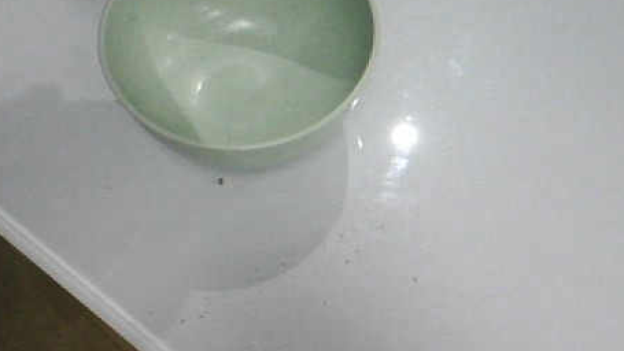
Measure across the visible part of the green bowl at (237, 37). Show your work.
Physical size ≈ 12.8 cm
Opposite edges: (100, 51), (372, 51)
Size in the image = 372 - 100 = 272 px
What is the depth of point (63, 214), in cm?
35.5
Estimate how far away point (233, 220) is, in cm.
35.2
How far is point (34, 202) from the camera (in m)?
0.36
